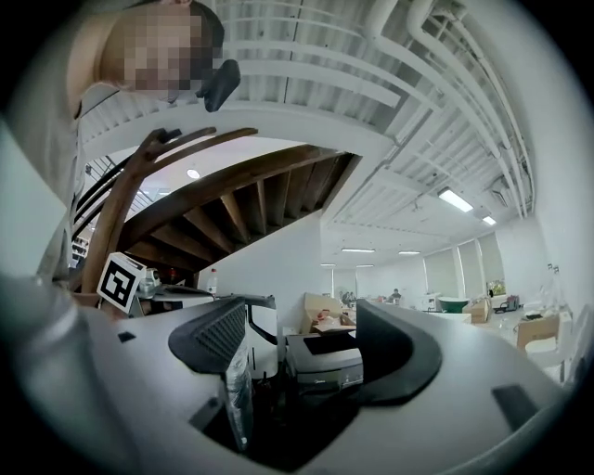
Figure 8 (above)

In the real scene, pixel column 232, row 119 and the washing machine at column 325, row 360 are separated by 1.69 m, point to point.
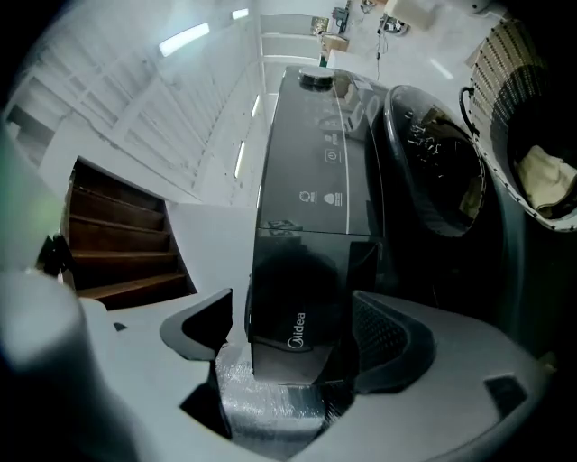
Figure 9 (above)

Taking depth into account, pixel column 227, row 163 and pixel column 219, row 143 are 0.69 m apart.
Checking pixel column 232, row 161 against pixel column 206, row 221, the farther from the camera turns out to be pixel column 232, row 161.
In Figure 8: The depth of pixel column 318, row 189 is 1.73 m.
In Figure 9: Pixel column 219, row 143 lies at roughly 2.67 m from the camera.
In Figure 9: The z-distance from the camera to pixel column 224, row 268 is 1.46 m.
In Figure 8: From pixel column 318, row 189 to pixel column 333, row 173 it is 0.28 m.
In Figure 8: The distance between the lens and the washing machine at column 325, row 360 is 0.58 m.
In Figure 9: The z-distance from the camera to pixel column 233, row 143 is 3.36 m.
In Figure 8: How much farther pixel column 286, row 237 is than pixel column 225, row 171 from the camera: 1.27 m.
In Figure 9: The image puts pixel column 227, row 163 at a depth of 3.33 m.
